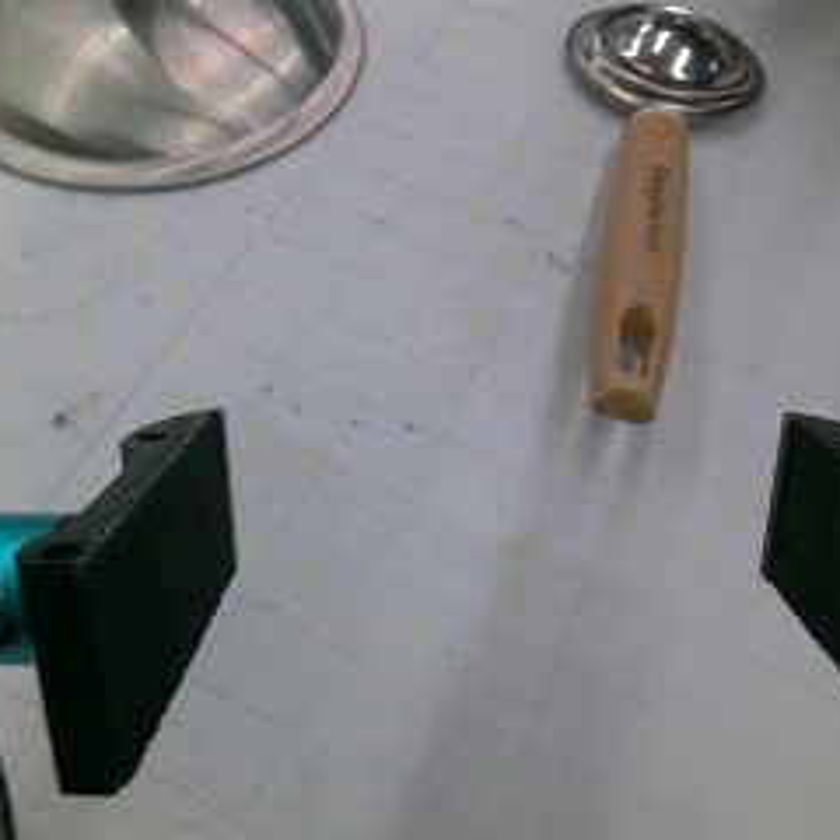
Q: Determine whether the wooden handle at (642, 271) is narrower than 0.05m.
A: yes
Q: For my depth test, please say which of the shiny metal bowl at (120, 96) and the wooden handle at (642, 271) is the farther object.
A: the shiny metal bowl
